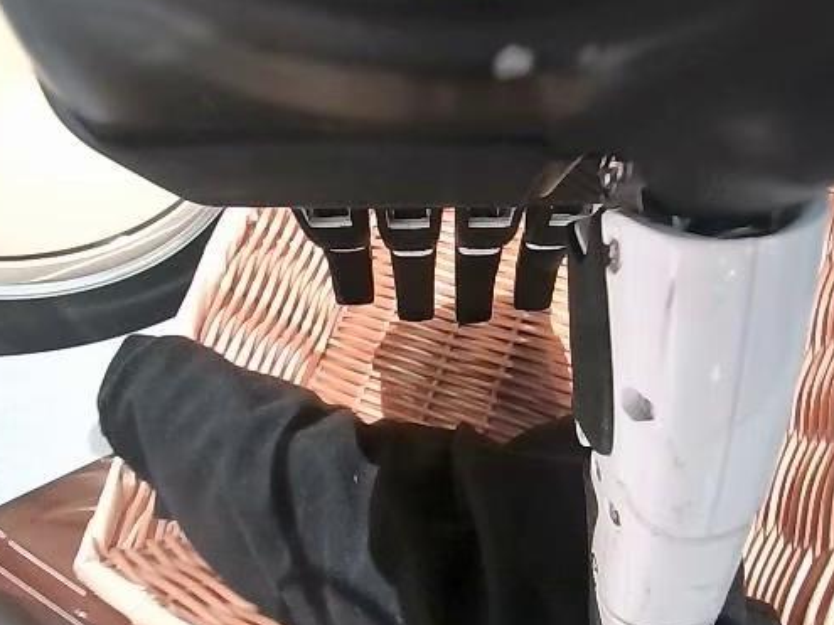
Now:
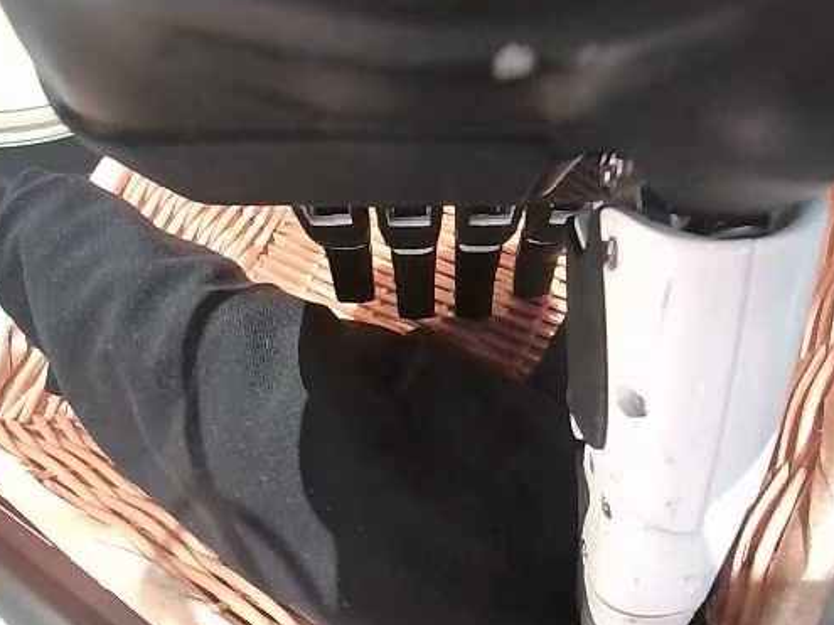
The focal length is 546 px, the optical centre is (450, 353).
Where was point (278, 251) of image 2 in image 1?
[335, 356]
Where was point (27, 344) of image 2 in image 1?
[136, 478]
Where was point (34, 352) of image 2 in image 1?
[142, 484]
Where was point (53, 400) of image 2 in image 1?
[161, 523]
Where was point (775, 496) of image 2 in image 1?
[830, 583]
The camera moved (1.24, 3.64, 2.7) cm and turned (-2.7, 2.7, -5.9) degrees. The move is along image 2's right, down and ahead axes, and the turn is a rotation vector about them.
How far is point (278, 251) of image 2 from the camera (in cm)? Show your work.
Match in image 1: (335, 356)
Lens distortion: small
Corrected for the turn = (335, 356) rotated by (2.7, -2.7, 5.9) degrees = (309, 317)
Disparity in y = 317 - 251 = 66 px
Pixels from centre = 317 - 353 = -36 px
Depth = (focal length · move down - pixels from centre · move ahead) / disparity = (546 · 3.64 - (-36) · 2.7) / 66 = (1987.44 - (-97.2)) / 66 = 2084.64 / 66 = 31.6 cm
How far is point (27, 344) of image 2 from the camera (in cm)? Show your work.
Match in image 1: (136, 478)
Lens distortion: small
Corrected for the turn = (136, 478) rotated by (2.7, -2.7, 5.9) degrees = (93, 420)
Disparity in y = 420 - 344 = 76 px
Pixels from centre = 420 - 353 = 67 px
Depth = (focal length · move down - pixels from centre · move ahead) / disparity = (546 · 3.64 - 67 · 2.7) / 76 = (1987.44 - 180.9) / 76 = 1806.54 / 76 = 23.8 cm
